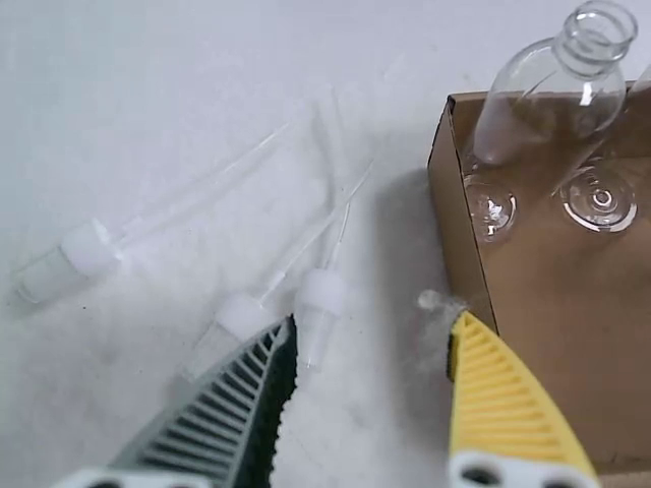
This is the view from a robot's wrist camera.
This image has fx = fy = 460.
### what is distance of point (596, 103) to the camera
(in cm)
14.8

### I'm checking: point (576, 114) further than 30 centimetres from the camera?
No.

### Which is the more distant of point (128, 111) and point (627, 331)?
point (128, 111)

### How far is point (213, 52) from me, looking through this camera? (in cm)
27.1

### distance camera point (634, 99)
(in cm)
19.9

